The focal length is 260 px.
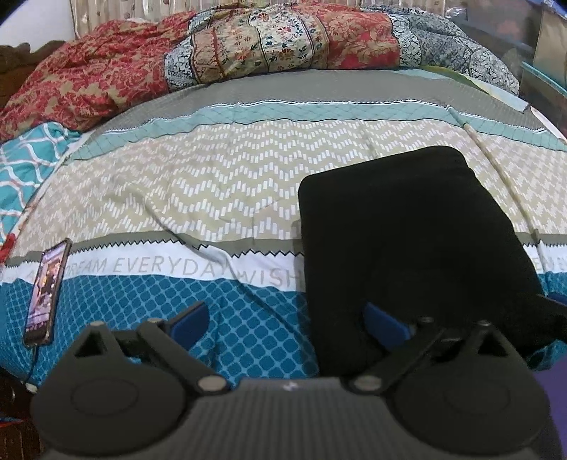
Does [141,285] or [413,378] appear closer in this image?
[413,378]

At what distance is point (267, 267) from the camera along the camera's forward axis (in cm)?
23.0

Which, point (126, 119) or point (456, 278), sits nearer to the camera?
point (456, 278)

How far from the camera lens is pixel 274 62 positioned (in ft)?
1.772

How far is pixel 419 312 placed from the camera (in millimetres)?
134

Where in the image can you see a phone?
(46,290)

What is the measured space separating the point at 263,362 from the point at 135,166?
0.355 metres

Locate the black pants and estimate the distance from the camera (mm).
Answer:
(408, 241), 163 mm

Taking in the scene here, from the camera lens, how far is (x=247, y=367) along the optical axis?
0.574ft

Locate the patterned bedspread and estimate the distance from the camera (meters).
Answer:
(220, 184), 0.309 meters

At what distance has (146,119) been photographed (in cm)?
47.6

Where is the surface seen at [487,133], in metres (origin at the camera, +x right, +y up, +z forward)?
(0.385, 0.216, 0.376)

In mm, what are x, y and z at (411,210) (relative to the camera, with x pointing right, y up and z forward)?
(87, 24, 175)

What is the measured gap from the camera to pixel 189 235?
0.254 m

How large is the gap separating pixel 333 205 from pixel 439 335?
5.19 inches

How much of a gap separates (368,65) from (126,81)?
0.647m

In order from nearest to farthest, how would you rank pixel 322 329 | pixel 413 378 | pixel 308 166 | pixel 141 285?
pixel 413 378, pixel 322 329, pixel 141 285, pixel 308 166

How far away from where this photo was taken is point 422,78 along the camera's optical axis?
0.544m

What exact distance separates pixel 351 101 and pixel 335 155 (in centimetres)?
20.3

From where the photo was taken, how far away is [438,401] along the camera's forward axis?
0.048 meters
